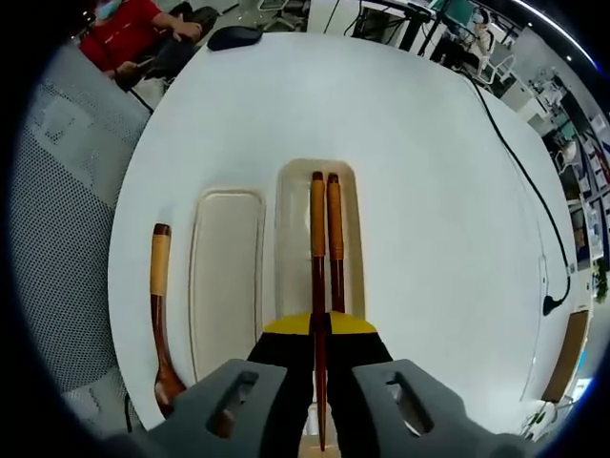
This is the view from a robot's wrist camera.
Point 221,359 further away than point 299,94? Return a boolean.
false
Let me know the depth of point 355,285. A rough figure will do. Write numbers in words.
twelve centimetres
Estimate depth: point 480,273. A rough figure will do. Write numbers in words.
fifteen centimetres
Distance from point 324,239 to point 221,359? A rough figure will do. Write numbers in words.
twelve centimetres
